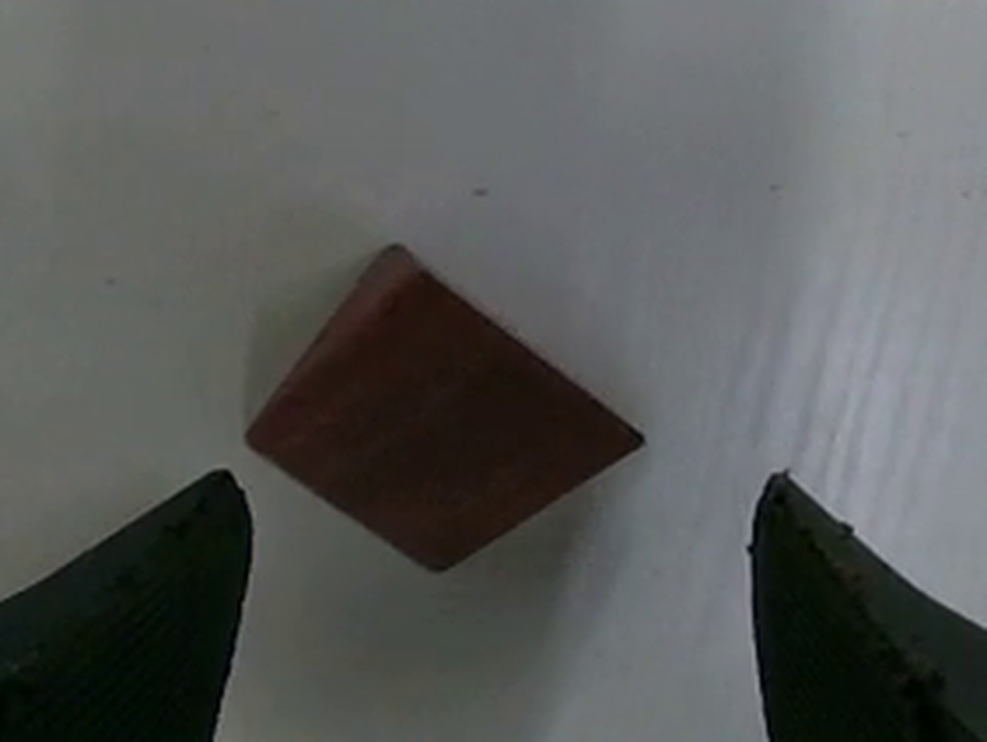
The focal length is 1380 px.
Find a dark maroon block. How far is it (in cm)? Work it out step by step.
Position in the image: (425, 425)
Edges: (316, 340), (538, 512)
Size in the image = sqrt((538 - 316)^2 + (512 - 340)^2) = 281 px
Physical size: about 3.2 cm
Depth = focal length * physical size / size in the image = 1380 * 3.2 / 281 = 15.7 cm
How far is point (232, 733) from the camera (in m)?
0.164
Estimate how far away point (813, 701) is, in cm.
11.0
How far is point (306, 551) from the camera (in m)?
0.162
